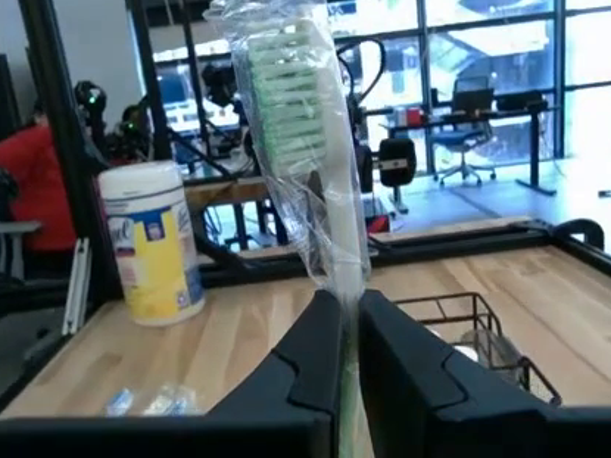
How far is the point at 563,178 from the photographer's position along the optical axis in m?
4.319

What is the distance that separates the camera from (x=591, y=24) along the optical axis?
14.773 feet

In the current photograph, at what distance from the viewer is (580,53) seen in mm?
4571

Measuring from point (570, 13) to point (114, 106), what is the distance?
13.672ft

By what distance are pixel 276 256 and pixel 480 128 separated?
4.202 m

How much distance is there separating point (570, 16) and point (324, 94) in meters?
5.414

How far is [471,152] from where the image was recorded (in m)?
4.653

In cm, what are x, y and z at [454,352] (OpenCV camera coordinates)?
(2.3, 1.9, 7.5)

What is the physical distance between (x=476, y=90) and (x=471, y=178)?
84.8 cm

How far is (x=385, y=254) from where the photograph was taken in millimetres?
767

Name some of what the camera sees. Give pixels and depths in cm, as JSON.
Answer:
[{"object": "plastic-wrapped toothbrush", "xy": [302, 108], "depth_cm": 11.1}, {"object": "round white-lidded yellowish tub", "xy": [153, 239], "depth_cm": 61.6}]

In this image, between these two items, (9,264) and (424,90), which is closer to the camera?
(9,264)

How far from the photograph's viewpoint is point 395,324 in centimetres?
8.7

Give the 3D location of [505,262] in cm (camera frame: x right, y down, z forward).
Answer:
(30.0, 5.1, 71.4)

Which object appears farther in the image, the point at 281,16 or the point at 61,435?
the point at 281,16

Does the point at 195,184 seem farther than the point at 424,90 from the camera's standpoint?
No

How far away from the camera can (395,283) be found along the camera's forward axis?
0.692 meters

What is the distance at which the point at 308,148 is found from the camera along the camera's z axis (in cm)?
11.1
